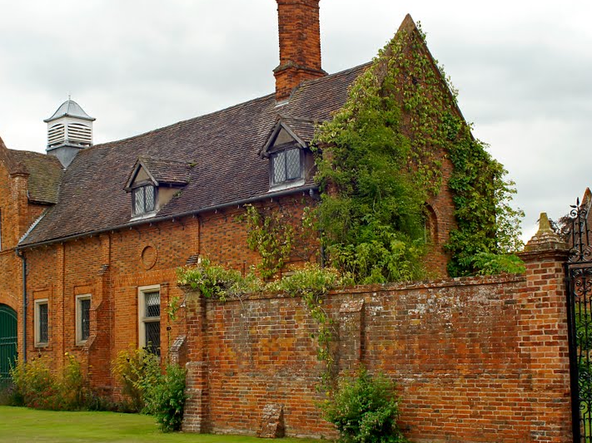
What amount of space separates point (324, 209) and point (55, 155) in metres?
16.9

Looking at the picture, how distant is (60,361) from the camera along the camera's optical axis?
27401mm

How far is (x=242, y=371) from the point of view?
644 inches

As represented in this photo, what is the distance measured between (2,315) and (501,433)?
21.8m

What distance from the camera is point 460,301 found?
13336 mm

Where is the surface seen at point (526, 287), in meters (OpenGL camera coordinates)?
(3.09, -0.89, -12.50)

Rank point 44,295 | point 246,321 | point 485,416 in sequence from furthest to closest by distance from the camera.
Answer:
point 44,295 > point 246,321 > point 485,416

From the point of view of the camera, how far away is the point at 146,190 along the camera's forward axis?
24.7 meters

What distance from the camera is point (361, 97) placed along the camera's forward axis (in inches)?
805

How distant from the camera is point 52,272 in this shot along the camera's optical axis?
28.0 metres

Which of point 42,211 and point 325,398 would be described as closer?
point 325,398

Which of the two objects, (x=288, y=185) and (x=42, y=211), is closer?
(x=288, y=185)

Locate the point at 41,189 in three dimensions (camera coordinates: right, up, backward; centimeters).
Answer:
(-846, 108, -3044)

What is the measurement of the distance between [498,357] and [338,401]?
277 cm

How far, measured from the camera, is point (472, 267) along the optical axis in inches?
878

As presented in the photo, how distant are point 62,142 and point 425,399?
23417 mm

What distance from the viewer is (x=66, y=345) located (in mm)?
27351

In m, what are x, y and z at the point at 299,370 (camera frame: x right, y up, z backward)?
(0.06, -2.49, -15.43)

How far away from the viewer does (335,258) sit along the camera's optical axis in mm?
19122

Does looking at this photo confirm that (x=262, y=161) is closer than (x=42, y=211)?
Yes

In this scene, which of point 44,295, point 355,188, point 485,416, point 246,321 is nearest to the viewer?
point 485,416

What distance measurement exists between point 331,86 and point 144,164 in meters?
5.42

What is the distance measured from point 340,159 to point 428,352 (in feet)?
23.4
